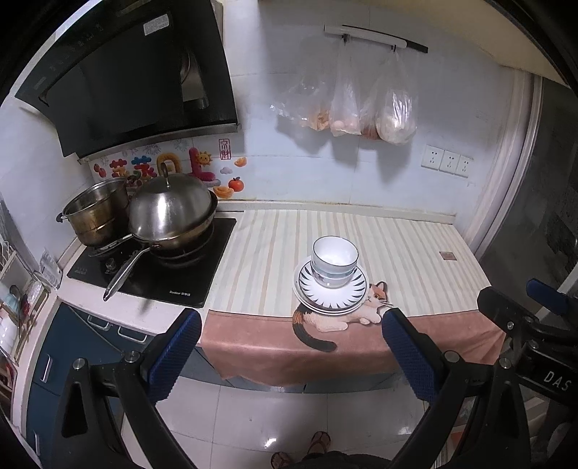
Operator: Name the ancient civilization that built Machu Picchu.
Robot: The Inca civilization
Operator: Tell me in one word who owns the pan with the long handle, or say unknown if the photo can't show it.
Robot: Unknown
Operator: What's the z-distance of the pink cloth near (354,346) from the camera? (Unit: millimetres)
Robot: 469
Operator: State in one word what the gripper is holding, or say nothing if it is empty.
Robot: Nothing
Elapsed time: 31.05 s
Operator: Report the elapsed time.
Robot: 31.05 s
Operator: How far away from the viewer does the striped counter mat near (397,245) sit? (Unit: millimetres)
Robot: 735
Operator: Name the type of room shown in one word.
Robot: Kitchen
